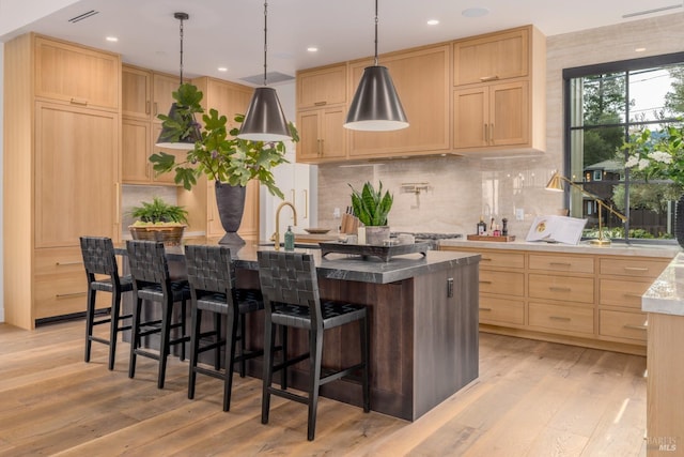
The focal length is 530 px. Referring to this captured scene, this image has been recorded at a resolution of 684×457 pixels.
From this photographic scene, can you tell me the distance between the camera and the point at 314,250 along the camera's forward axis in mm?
3525

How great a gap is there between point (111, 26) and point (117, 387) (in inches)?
126

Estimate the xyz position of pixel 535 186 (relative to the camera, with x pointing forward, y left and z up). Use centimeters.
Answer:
(503, -185, 40)

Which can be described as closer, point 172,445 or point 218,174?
point 172,445

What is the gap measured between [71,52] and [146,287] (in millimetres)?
2944

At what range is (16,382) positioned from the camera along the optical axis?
11.1ft

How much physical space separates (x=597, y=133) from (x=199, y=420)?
4.14 metres

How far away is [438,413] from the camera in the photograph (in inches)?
113

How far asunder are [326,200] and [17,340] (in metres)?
3.46

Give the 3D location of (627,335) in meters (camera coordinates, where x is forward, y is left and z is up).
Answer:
(4.04, -2.19, -0.82)

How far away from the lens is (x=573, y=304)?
4277mm

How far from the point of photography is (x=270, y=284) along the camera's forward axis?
2.67 meters

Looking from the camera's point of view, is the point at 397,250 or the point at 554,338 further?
the point at 554,338

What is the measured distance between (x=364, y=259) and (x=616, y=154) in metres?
3.04

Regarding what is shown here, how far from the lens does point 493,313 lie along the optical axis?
183 inches

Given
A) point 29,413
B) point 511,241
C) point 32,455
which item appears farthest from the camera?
point 511,241

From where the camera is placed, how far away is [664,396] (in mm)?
1521

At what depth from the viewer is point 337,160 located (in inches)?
233

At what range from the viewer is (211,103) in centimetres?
659

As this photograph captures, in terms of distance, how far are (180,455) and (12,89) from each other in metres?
4.36

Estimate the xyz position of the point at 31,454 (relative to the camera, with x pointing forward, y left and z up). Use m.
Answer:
(2.41, 1.42, -1.03)

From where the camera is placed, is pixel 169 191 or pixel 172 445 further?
pixel 169 191

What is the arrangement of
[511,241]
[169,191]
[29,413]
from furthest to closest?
[169,191], [511,241], [29,413]
